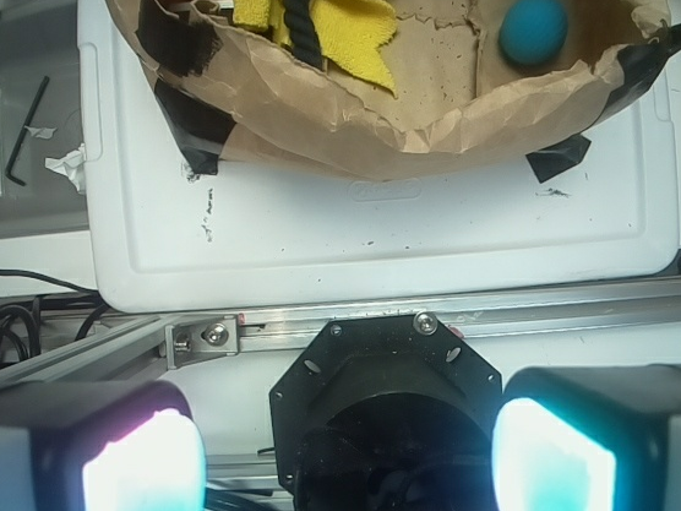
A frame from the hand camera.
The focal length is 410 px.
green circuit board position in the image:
no green circuit board in this image
camera range to the white board at (391, 228) (millimeters):
282
line length the spot at (355, 200) to the spot at (42, 336) (millimeters):
253
